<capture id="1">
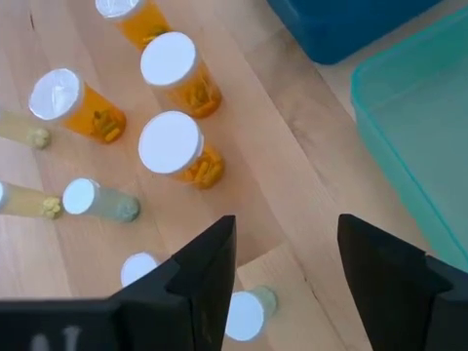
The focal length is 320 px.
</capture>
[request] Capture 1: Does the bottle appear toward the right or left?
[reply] left
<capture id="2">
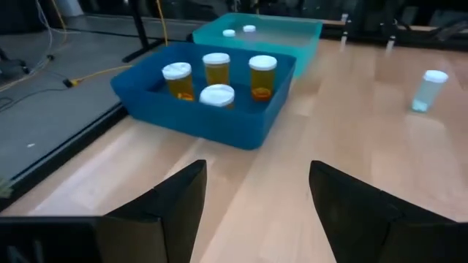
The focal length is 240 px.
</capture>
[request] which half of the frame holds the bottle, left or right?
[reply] right
